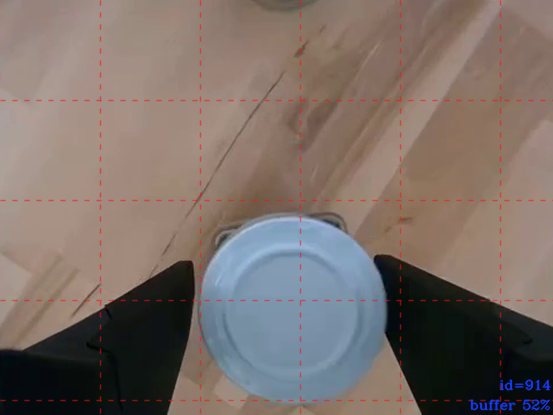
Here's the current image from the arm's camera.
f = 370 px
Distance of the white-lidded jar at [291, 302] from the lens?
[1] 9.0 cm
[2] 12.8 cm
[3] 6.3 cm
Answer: 1
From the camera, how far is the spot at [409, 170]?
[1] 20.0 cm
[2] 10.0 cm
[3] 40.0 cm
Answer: 1
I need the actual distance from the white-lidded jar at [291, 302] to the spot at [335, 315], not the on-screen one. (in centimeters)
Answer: 1.1 cm
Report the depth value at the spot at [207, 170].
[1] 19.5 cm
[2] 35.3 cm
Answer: 1
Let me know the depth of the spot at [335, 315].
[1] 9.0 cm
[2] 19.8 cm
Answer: 1
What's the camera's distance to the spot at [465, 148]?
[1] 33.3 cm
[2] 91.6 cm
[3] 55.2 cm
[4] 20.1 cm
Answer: 4
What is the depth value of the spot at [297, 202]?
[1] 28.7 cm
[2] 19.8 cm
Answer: 2
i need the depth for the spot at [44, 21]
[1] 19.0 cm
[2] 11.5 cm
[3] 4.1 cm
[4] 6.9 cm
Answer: 1
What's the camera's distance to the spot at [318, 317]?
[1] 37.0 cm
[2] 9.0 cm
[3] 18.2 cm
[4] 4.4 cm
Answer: 2
